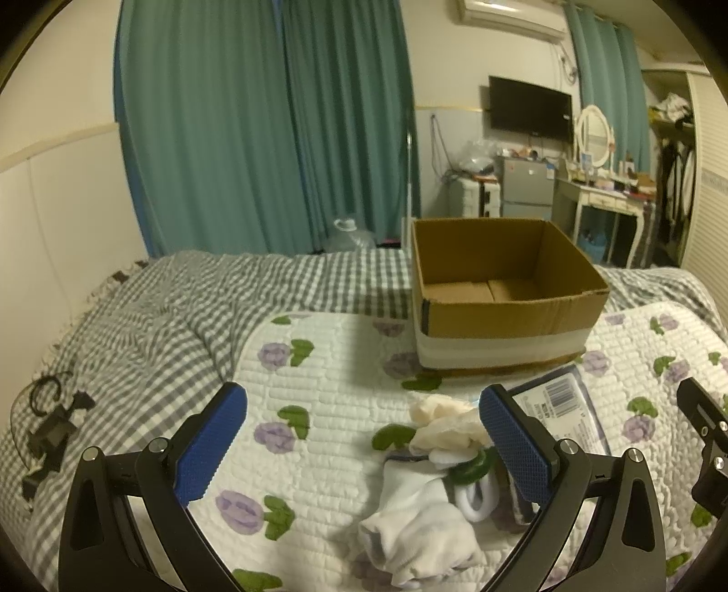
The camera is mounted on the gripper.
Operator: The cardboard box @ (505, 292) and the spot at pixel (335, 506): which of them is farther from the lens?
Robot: cardboard box @ (505, 292)
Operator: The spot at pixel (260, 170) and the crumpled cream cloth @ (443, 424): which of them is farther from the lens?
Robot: spot at pixel (260, 170)
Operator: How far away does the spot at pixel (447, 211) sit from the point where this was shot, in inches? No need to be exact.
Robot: 78
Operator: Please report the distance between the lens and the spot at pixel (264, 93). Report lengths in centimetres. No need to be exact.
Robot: 130
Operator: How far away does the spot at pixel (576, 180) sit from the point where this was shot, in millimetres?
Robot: 1423
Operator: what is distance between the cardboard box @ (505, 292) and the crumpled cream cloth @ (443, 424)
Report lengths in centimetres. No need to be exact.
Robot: 28
